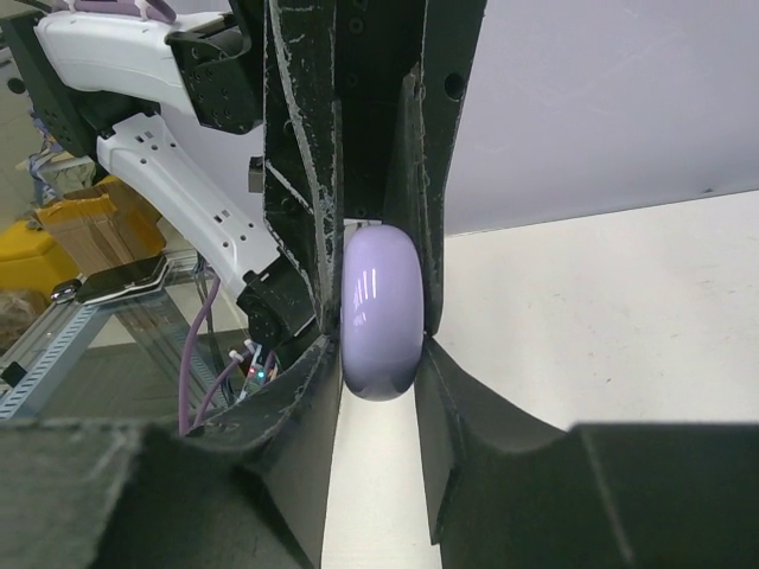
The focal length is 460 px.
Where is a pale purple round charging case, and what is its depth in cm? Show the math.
Position in the image: (383, 293)
Endpoints: (381, 225), (381, 400)
Apparent span = 400 - 225 = 175 px
True span ≈ 4.6 cm
Distance from the camera = focal length · true span / apparent span = 460 · 4.6 / 175 = 12.1 cm
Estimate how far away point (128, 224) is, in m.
0.804
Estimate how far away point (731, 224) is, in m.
0.570
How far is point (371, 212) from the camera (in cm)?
20.0
